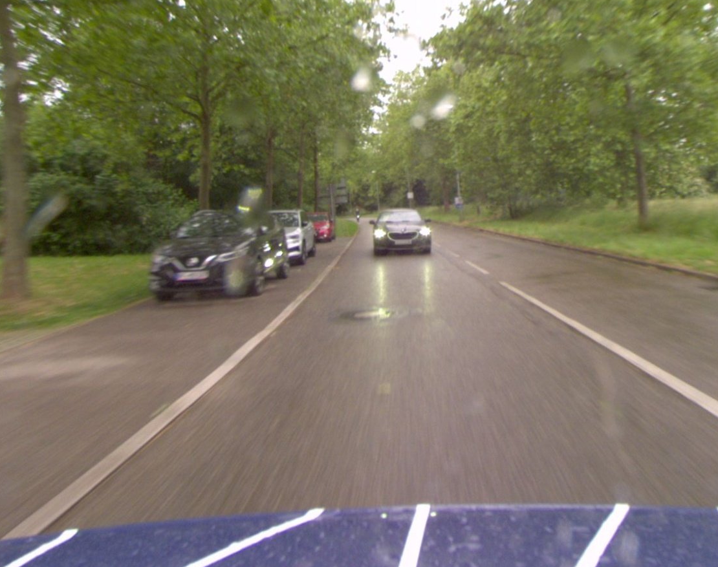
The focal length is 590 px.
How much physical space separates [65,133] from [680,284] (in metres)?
18.9

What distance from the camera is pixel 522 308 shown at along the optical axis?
9.17 metres

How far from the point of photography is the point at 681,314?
7931mm

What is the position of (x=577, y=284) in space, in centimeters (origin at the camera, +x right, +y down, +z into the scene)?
(430, 2, 1107)

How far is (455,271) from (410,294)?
3.41m

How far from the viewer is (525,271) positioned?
13.4 meters

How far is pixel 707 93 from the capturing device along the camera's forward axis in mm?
13023

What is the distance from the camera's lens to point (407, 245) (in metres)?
18.5

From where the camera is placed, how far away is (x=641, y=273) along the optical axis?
1187 centimetres

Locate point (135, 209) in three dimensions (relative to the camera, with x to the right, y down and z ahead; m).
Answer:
(-8.36, -2.94, 23.56)

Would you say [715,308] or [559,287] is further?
[559,287]

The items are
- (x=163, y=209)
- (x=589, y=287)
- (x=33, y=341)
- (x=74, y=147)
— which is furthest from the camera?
(x=163, y=209)

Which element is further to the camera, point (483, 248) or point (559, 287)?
point (483, 248)

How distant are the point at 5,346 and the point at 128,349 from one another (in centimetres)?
210

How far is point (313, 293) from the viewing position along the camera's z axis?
11.7 meters

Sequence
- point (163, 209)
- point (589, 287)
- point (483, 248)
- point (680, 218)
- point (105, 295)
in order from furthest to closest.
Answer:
point (163, 209) > point (483, 248) > point (680, 218) > point (105, 295) > point (589, 287)

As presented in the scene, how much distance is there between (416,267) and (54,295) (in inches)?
326

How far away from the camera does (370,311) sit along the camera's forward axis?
9715mm

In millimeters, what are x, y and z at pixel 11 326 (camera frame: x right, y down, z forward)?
(-5000, 565, 9444)

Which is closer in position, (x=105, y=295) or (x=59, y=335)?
(x=59, y=335)

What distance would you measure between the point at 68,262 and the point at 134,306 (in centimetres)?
994

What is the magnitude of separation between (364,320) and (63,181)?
1637 cm

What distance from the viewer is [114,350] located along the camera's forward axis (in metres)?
7.70
